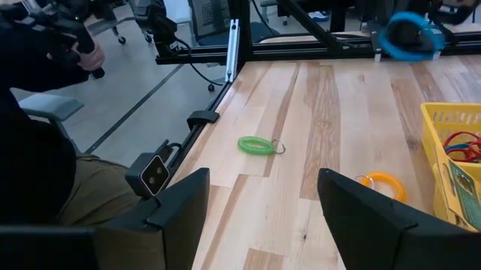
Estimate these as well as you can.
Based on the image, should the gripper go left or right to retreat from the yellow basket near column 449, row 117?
Left.

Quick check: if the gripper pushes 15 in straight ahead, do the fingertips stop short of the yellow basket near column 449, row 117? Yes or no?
No.

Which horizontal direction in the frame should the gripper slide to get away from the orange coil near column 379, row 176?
Left.

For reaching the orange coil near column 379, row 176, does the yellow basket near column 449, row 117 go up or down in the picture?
Down.

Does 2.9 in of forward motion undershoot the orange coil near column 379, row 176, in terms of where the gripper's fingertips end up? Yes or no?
Yes.

